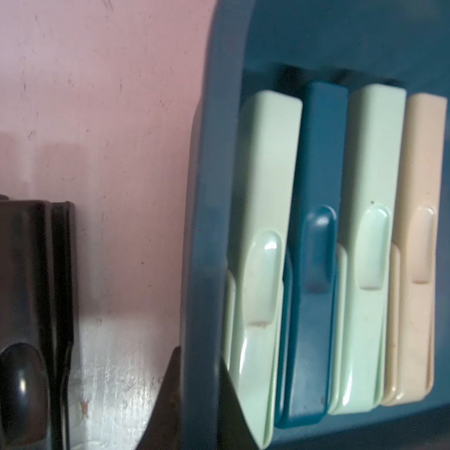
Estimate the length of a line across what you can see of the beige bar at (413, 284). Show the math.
True size: about 13.9 cm
Opposite edges: (407, 402), (424, 93)
Size in pixels = sqrt((424 - 407)^2 + (402 - 93)^2) = 309 px
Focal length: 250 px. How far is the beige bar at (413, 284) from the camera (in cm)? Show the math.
Depth = focal length * true size / size in pixels = 250 * 13.9 / 309 = 11.2 cm
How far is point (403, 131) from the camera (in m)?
0.118
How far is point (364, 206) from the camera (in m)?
0.114
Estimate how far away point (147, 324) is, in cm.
13.2
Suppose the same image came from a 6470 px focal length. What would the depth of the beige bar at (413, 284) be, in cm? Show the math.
Depth = focal length * true size / size in pixels = 6470 * 13.9 / 309 = 291.0 cm
